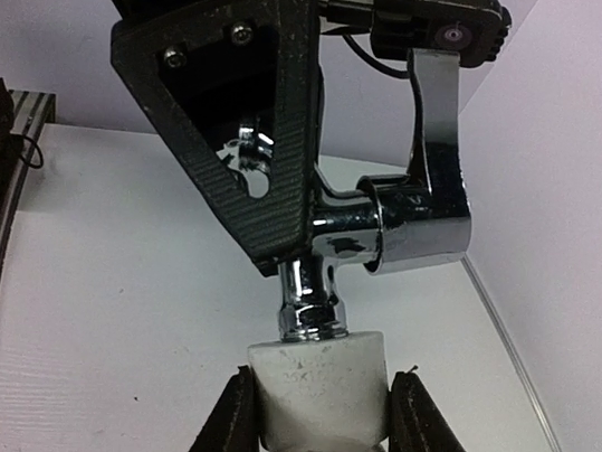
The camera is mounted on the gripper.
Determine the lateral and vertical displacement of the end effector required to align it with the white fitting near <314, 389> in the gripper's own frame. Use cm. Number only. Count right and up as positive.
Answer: (-0.4, 1.2)
